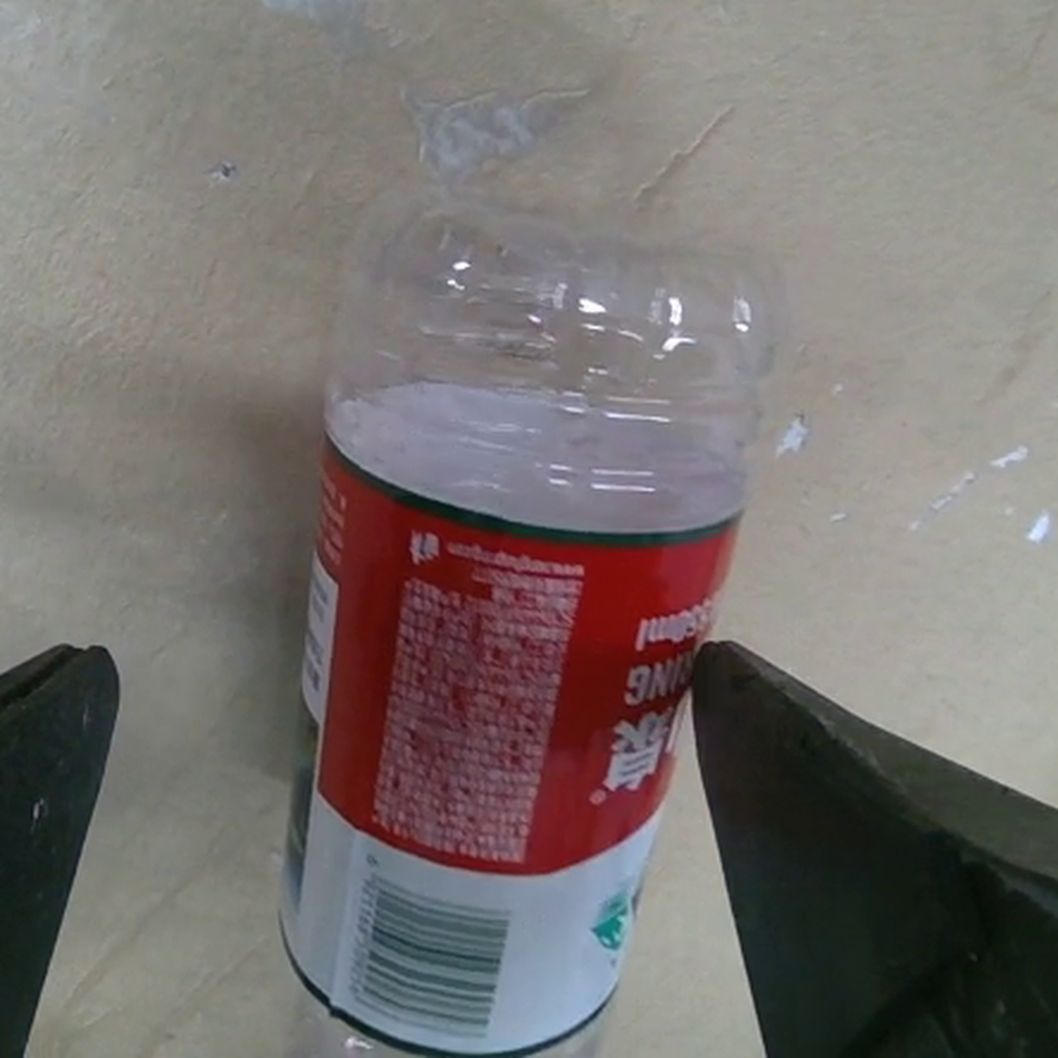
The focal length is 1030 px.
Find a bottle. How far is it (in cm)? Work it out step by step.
Location: (468, 866)
Edges: (311, 613), (686, 680)
Apparent size = √((686 - 311)² + (680 - 613)²) = 381 px
Physical size ≈ 5.4 cm
Depth = focal length · physical size / apparent size = 1030 · 5.4 / 381 = 14.6 cm
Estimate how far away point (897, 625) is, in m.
0.229
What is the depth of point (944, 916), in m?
0.074
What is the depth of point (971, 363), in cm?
20.7
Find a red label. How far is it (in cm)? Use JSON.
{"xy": [515, 635], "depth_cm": 13.2}
